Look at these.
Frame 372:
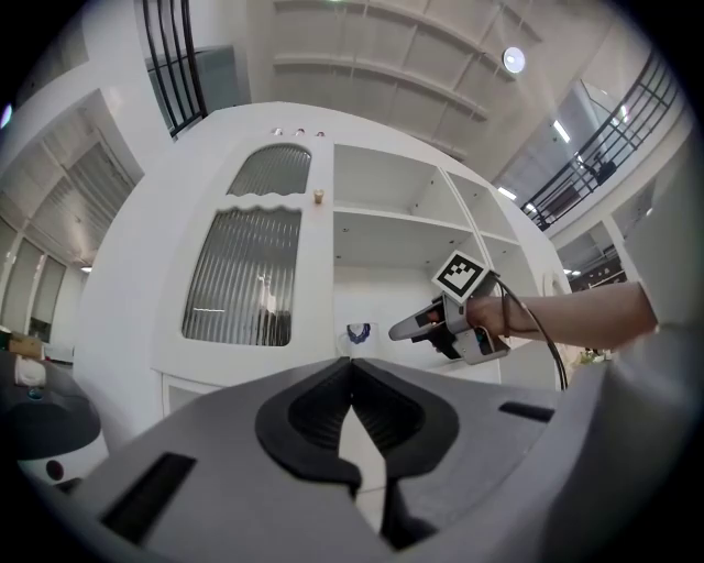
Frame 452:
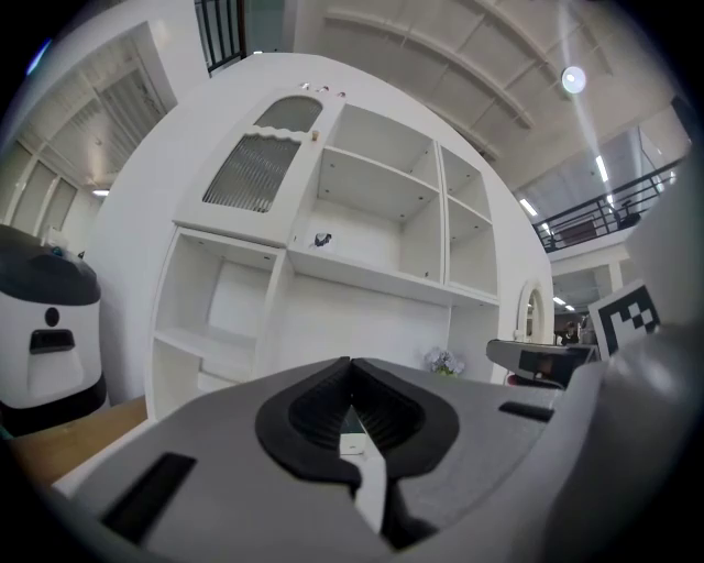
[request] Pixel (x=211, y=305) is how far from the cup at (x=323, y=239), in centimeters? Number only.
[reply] 45.1
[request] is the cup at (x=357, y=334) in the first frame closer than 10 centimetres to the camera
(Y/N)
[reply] N
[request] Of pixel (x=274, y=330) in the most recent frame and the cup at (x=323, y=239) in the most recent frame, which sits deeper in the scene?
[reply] cup at (x=323, y=239) in the most recent frame
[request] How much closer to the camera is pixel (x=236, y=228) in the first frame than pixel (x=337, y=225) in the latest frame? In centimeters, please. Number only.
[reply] 36.8
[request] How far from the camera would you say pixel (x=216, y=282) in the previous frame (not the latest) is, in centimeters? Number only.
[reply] 22.6
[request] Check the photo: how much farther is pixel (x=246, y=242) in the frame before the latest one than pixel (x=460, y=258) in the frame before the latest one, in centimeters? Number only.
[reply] 3.7
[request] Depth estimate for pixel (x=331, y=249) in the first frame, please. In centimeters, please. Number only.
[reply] 27.5
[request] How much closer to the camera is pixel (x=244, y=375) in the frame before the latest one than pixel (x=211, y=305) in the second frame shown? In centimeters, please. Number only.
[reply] 28.7
